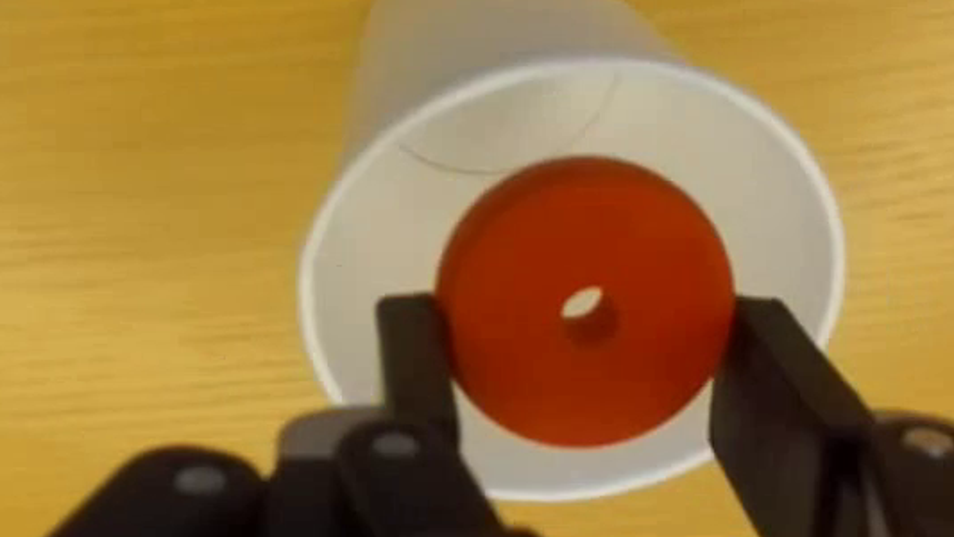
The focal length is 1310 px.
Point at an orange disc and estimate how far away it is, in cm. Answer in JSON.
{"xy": [584, 269], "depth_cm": 16.1}
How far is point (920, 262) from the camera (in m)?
0.345
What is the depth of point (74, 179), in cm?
32.3
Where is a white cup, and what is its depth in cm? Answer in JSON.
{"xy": [473, 72], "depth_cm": 18.9}
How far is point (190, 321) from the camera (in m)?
0.345
